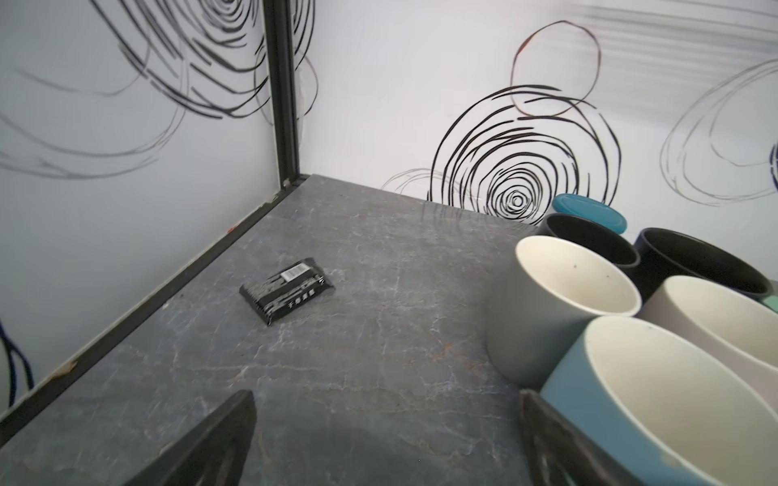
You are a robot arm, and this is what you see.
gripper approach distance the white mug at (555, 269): 5.3 inches
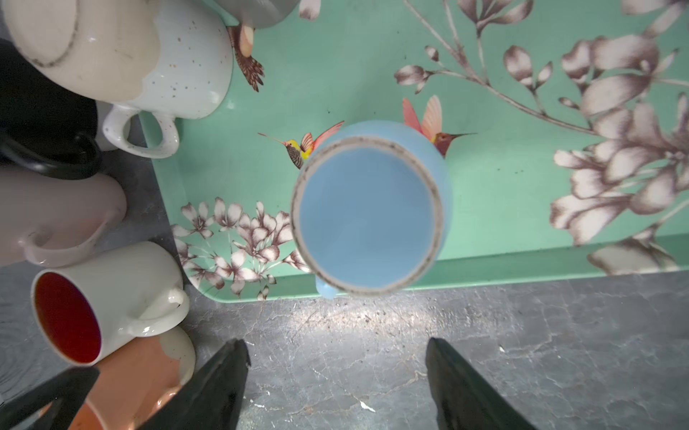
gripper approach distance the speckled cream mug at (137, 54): 4.0 inches
